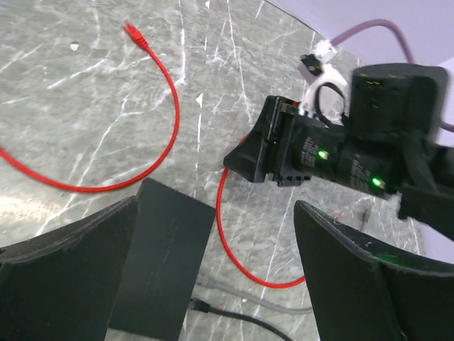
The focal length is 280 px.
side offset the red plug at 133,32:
13cm left
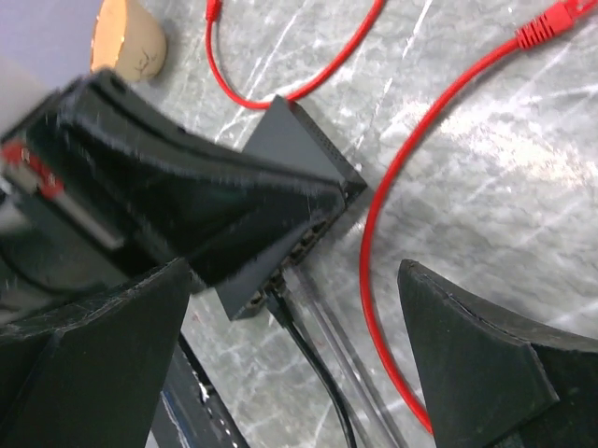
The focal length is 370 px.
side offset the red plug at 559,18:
12cm right
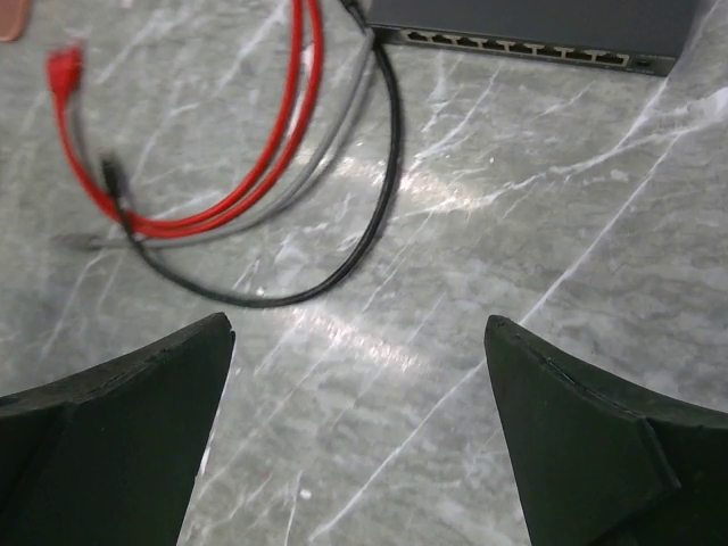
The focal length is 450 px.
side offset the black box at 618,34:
12cm right
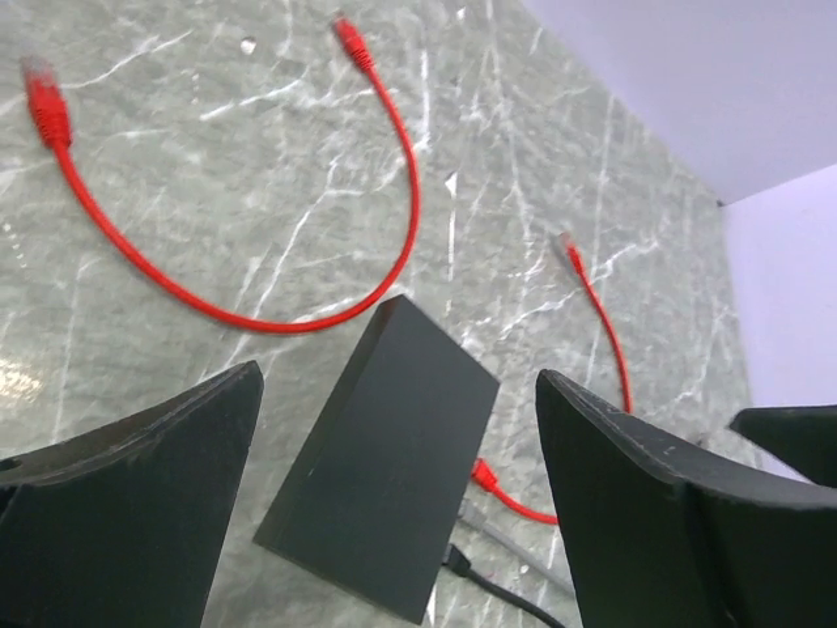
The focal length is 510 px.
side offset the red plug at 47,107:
16cm left
